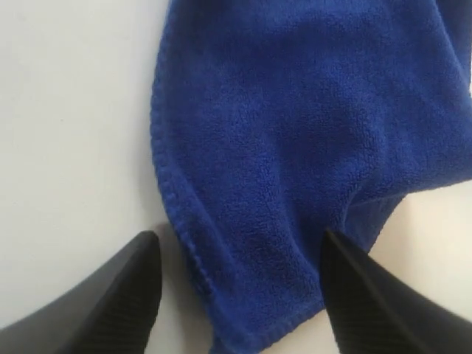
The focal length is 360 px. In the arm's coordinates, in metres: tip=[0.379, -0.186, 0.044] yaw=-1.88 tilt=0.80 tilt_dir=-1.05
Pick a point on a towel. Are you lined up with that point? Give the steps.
Towel: pixel (302, 113)
Where the gripper would land, going straight down: (219, 255)
Gap right in the picture ≈ 0.035 m
Gap up in the picture ≈ 0.057 m
Picture right, in the arm's axes = (cos(yaw), sin(yaw)) = (cos(-1.88), sin(-1.88)) = (-0.304, -0.953)
Picture up, in the arm's axes = (-sin(yaw), cos(yaw)) = (0.953, -0.304)
Move = gap right × picture right + gap up × picture up = 0.035 × (-0.304, -0.953) + 0.057 × (0.953, -0.304) = (0.044, -0.051) m
Goal = tip + move = (0.379, -0.186) + (0.044, -0.051) = (0.423, -0.237) m
Length of the move = √(0.044² + (-0.051)²) = 0.067 m
Lined up (within 0.02 m)? 0.067 ≥ 0.02, so no
